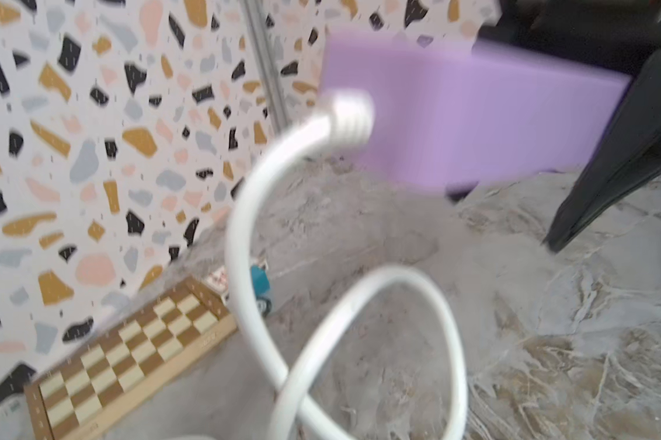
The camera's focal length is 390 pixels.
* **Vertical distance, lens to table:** 35 centimetres.
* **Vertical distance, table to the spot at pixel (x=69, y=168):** 20 centimetres.
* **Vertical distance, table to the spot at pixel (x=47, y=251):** 12 centimetres.
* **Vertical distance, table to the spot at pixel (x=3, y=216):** 18 centimetres.
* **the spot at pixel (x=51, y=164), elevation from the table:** 21 centimetres.
